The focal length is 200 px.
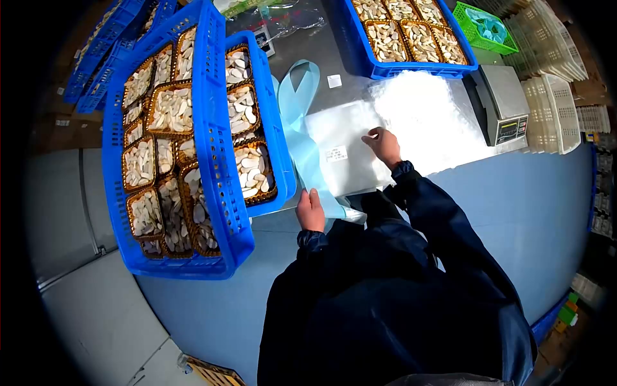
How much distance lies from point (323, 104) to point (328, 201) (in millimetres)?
312

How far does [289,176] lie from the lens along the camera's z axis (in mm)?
414

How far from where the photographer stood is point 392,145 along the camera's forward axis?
446 mm

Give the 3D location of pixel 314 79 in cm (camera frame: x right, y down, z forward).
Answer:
(-2.7, -35.7, 55.2)

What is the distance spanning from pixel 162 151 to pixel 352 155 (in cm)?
50.9

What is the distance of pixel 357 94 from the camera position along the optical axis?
1.863 feet

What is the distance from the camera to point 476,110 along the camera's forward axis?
0.524 meters

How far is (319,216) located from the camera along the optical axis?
0.437 meters

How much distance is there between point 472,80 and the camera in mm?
490

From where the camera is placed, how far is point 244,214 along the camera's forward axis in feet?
1.112

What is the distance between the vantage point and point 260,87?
330 millimetres

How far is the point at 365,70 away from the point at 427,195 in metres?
0.461

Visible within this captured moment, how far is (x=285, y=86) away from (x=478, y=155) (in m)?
0.698

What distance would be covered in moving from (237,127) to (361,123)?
0.353 meters

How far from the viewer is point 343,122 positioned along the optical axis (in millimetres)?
554

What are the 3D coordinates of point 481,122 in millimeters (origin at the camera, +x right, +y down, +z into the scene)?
(590, -264, 524)

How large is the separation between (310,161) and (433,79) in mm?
482

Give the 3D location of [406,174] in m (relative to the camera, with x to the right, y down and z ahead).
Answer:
(0.181, -0.039, 0.400)
